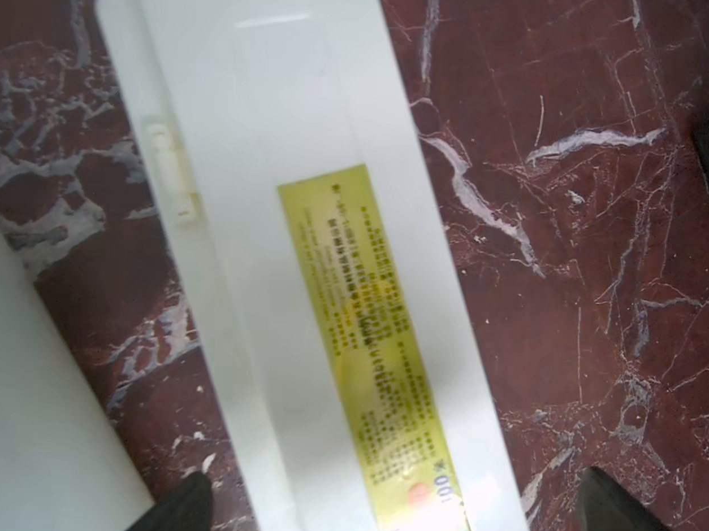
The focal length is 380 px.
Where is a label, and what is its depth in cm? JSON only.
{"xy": [333, 216], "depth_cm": 12.4}
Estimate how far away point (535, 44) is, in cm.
26.3
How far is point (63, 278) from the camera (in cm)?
17.7
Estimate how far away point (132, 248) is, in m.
0.186
